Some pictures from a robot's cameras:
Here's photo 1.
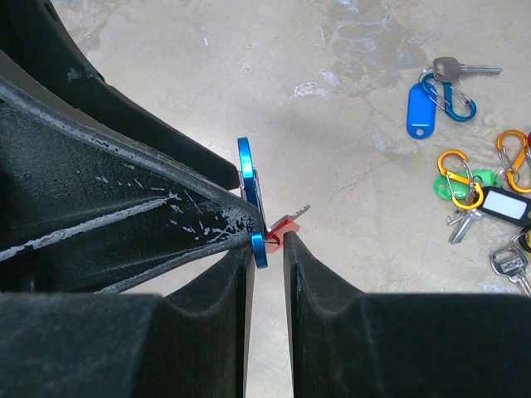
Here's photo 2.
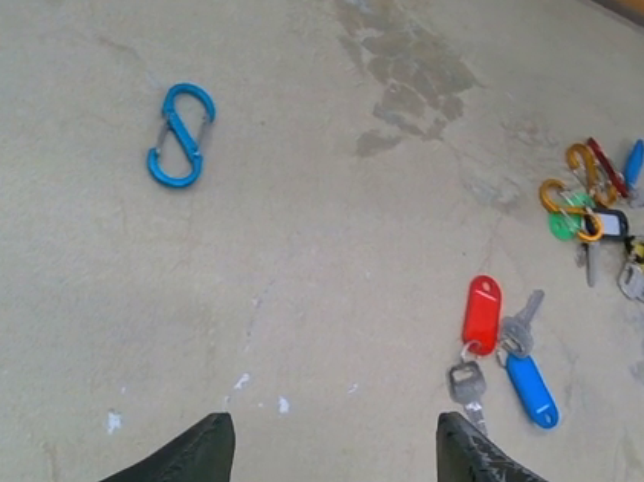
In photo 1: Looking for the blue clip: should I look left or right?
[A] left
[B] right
B
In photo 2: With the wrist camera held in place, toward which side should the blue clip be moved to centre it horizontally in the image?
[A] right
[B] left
A
